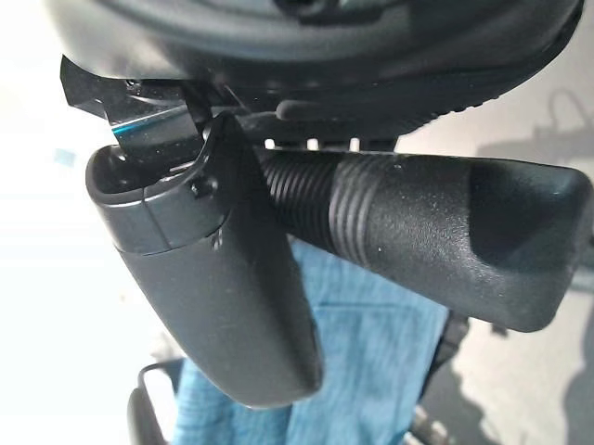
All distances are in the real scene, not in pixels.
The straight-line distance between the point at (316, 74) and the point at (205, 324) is 0.06 m.
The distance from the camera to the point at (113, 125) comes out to 0.06 m.
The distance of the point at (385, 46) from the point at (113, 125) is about 0.05 m.
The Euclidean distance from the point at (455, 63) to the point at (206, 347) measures 0.09 m.
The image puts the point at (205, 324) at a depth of 0.07 m.
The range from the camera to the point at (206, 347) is 0.08 m.
